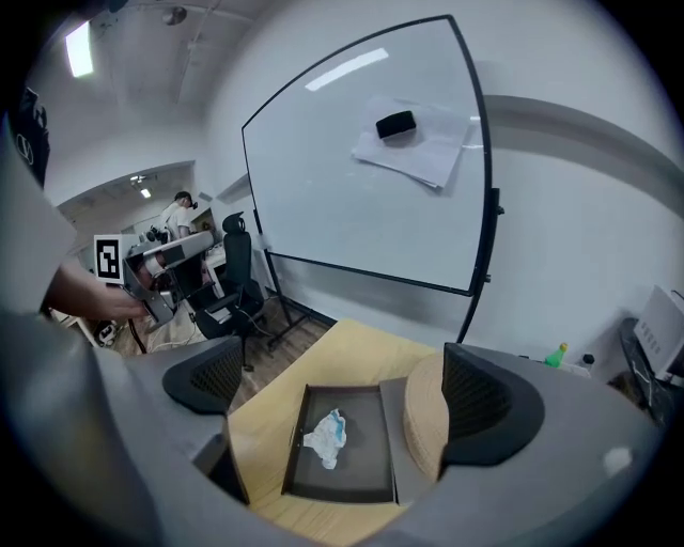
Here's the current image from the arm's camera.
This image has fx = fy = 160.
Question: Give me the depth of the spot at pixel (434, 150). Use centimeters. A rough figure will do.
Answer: 34 cm

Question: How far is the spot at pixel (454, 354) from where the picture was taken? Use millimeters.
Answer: 84 mm

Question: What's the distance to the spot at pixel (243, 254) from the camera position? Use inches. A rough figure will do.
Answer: 45 in

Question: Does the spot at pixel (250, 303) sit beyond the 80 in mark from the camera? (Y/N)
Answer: N

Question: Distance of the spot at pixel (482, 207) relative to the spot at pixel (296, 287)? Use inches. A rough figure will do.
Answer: 65 in

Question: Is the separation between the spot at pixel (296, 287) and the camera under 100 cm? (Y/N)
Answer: N

